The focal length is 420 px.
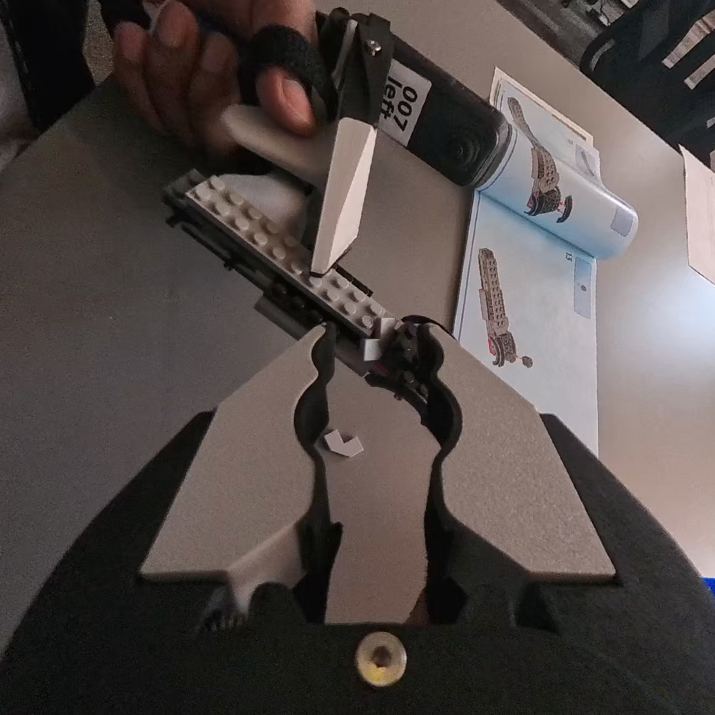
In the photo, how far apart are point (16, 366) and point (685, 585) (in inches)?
8.80

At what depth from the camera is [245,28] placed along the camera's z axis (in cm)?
18.9

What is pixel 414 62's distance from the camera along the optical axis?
0.776 feet

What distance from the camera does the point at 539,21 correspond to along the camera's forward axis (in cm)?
229.5

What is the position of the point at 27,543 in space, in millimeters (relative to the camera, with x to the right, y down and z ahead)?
(-120, 68, 161)

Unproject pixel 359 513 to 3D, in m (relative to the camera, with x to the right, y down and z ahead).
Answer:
(0.002, 0.078, 0.209)

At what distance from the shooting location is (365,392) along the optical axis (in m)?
0.23

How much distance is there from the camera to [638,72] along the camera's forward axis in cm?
100.0

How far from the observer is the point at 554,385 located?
0.29 m

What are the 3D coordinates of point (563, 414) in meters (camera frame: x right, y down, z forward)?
(0.143, 0.040, 0.280)

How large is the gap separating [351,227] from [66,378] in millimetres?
134

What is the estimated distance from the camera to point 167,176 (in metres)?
0.23

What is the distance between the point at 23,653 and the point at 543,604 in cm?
6.9

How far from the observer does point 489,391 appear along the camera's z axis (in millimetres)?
101

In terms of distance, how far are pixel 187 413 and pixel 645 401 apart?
0.33m

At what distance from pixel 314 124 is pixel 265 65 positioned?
26 millimetres

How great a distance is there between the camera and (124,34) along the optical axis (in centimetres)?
19.0
